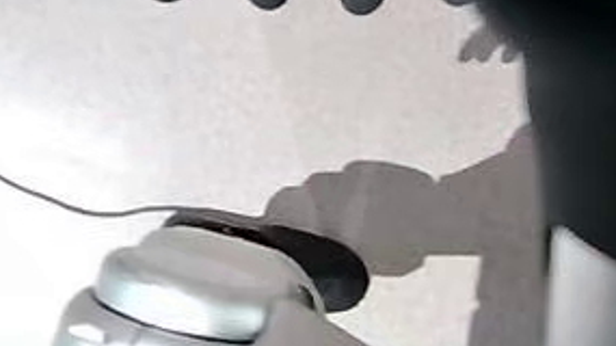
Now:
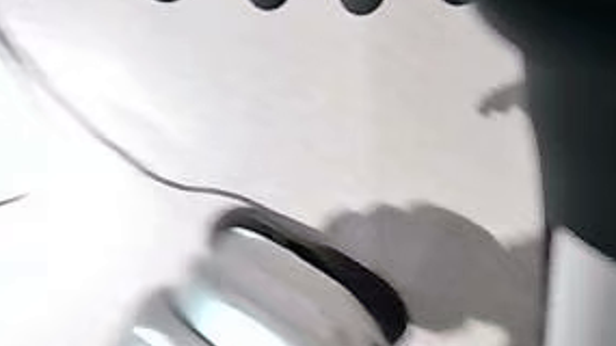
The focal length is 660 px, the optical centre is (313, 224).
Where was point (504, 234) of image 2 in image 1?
[431, 170]
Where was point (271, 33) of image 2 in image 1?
[164, 43]
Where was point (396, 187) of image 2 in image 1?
[321, 154]
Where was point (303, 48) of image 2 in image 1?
[199, 49]
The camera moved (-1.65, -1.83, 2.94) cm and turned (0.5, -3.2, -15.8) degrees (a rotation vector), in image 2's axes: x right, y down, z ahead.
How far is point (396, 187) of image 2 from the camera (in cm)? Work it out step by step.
Match in image 1: (321, 154)
Lens distortion: small
With the camera's turn undone = (321, 154) rotated by (-0.5, 3.2, 15.8) degrees = (375, 169)
Parallax in x = 375 − 396 = -21 px
Pixels from centre = 375 − 313 = 62 px
Depth = (focal length × move right − pixels from centre × move ahead) / parallax = (660 × (-1.65) − 62 × 2.94) / (-21) = (-1089 − 182.28) / (-21) = -1271.28 / (-21) = 60.5 cm
